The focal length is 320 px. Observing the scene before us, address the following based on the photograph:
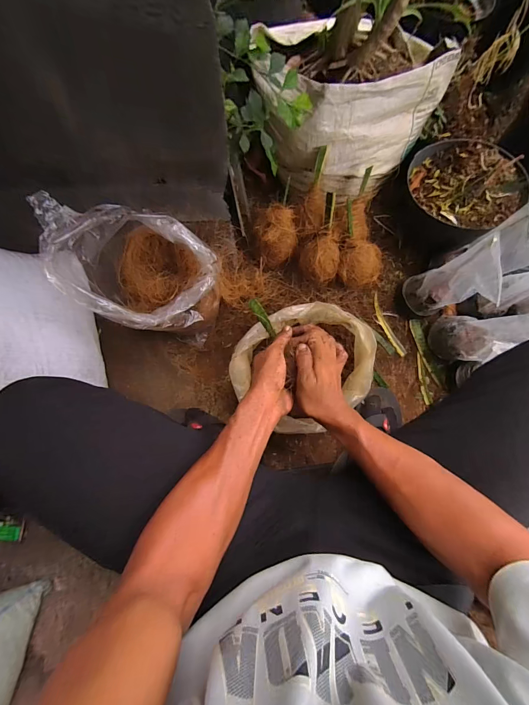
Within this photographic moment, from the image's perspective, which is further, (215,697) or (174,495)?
(174,495)

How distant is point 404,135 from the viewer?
0.679 meters

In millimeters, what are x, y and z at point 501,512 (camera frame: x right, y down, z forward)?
(223, 151, 299)

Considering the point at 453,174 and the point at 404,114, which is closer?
the point at 404,114

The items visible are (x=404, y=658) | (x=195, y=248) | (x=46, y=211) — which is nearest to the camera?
(x=404, y=658)

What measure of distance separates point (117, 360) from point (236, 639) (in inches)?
23.86

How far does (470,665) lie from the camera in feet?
0.629

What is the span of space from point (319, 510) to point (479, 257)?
49.0 centimetres

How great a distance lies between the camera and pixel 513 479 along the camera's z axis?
377 mm

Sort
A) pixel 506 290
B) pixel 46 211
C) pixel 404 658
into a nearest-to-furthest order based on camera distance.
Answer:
pixel 404 658, pixel 46 211, pixel 506 290

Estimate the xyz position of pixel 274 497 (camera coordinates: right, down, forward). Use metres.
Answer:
(0.013, 0.187, 0.410)

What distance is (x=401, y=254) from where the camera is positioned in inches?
31.18

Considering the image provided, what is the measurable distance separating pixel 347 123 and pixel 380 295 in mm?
355

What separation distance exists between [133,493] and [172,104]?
59.4cm

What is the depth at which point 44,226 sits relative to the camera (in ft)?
1.498

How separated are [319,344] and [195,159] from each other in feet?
1.471

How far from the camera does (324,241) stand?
2.294 feet

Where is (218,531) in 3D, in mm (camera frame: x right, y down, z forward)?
(-47, 182, 323)

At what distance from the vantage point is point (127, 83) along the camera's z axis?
1.625ft

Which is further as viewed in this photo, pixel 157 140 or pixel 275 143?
pixel 275 143

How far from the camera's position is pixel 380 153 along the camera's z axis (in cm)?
68.4

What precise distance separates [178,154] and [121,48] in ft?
0.576

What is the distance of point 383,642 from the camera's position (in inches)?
9.52
